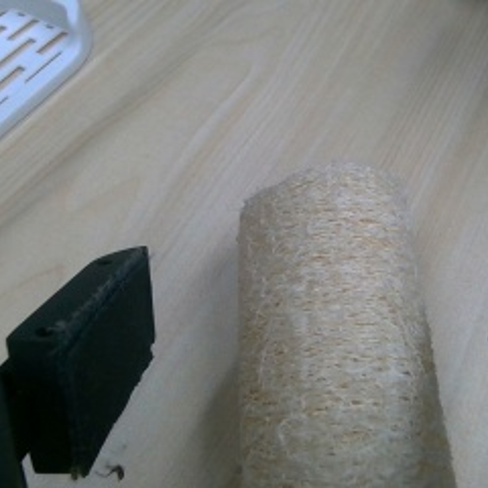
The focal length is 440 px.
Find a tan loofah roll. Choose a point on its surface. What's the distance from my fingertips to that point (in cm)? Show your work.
Where the fingertips would meet: pixel (322, 273), depth ≈ 11.4 cm
Tan loofah roll: pixel (340, 403), depth ≈ 8.6 cm
Ahead = object depth − fingertip depth = 8.6 − 11.4 = -2.8 cm
Right of the fingertips ≈ 0.1 cm
Down from the fingertips ≈ 2.4 cm
Total distance = √(ahead² + right² + down²) = √((-2.8)² + 0.1² + 2.4²) = 3.7 cm
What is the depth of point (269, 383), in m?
0.095
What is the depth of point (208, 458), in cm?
12.3
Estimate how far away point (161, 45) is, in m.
0.201
